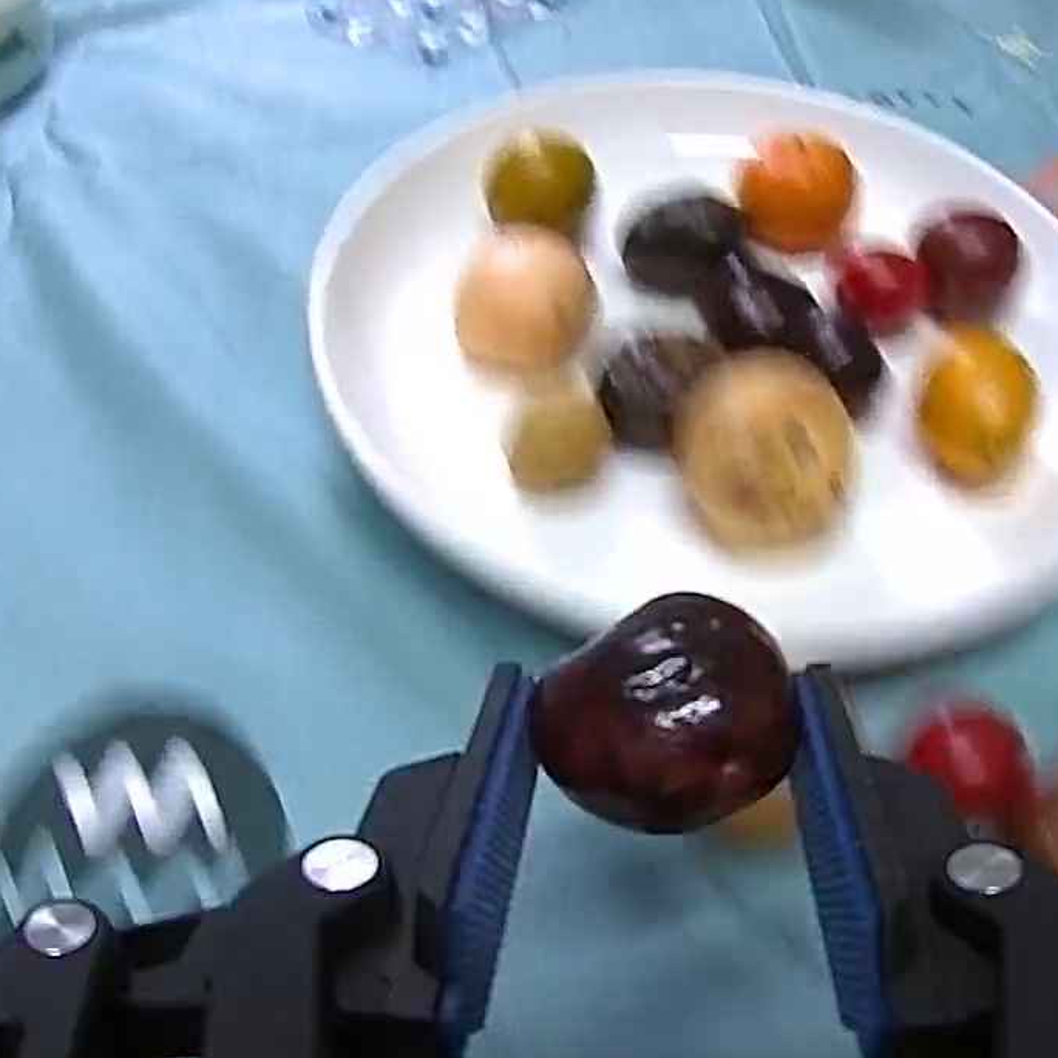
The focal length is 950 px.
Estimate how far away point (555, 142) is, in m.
0.304
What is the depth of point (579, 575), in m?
0.233
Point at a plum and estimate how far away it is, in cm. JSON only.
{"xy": [666, 714], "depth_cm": 10.0}
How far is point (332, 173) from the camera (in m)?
0.364
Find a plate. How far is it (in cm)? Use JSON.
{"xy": [967, 618], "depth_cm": 20.3}
